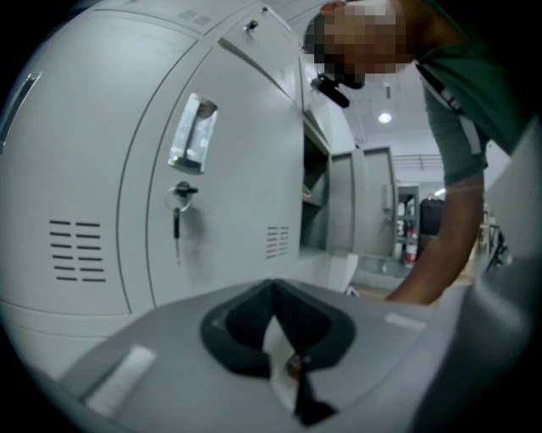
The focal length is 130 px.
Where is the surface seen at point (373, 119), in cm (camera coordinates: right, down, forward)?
(439.5, -421.2, 380.9)

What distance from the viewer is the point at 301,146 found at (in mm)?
305

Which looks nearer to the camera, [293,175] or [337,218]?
[293,175]

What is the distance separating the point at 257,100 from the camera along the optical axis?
189 millimetres

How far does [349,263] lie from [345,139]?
0.635 metres

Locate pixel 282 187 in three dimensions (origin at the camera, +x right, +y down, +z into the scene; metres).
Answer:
(0.021, -0.059, 0.249)

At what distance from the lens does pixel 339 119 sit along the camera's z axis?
51.5 cm

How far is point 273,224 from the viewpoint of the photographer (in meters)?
0.232

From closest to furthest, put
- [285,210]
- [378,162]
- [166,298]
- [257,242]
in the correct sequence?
[166,298] < [257,242] < [285,210] < [378,162]

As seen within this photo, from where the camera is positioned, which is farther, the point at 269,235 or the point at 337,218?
the point at 337,218

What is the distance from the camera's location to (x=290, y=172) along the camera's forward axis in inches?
10.66

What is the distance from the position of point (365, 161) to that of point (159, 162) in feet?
1.905

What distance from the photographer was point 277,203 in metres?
0.238

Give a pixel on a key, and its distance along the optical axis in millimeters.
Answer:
(178, 222), 89 millimeters

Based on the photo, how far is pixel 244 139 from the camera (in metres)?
0.177

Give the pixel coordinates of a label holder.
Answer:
(194, 134)

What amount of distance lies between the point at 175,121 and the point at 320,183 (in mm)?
576

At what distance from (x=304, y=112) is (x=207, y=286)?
1.564 ft

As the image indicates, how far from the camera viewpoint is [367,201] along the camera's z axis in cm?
39.8
